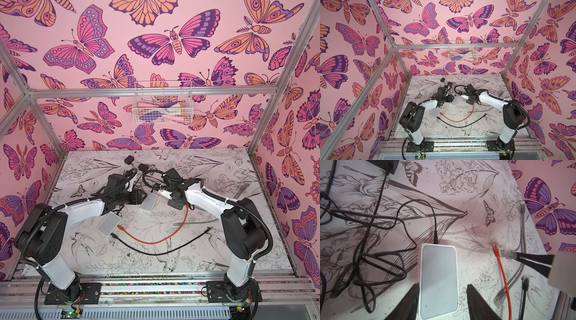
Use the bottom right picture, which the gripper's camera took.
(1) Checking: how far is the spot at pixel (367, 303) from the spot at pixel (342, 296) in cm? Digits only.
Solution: 2.8
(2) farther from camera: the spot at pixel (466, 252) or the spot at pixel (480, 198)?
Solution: spot at pixel (480, 198)
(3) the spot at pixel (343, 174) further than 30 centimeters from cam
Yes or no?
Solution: No
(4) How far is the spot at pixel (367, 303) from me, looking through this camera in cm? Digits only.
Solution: 11.8
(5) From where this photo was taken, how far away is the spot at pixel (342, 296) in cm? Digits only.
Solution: 10.9
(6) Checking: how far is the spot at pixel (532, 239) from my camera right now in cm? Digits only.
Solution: 41.8
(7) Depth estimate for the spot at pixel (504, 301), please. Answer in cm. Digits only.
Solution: 23.6
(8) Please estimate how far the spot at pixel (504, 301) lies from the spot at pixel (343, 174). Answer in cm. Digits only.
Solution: 41.0
